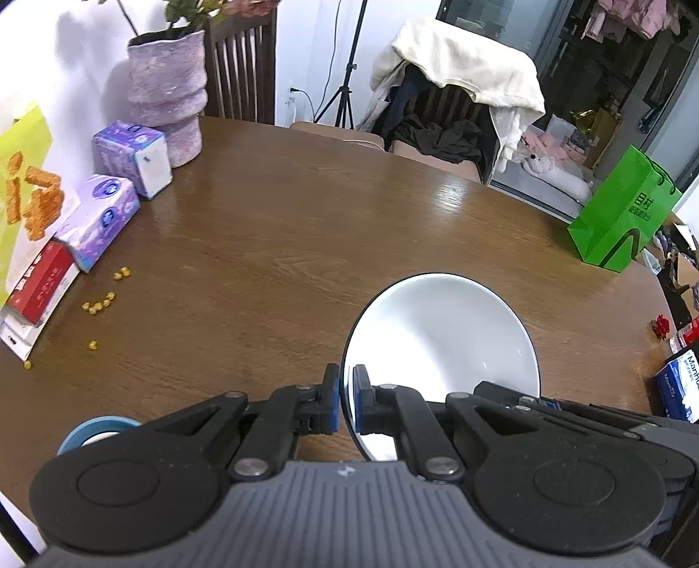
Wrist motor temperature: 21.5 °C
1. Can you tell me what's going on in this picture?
A black gripper is held over a brown wooden table with a round white dish in front of it and various household items around the edges.
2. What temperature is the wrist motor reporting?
21.5 °C
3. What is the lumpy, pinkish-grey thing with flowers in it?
A vase
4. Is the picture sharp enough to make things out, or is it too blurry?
It's fairly sharp, and most things are easy to make out.
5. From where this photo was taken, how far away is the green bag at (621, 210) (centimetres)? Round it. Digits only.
47
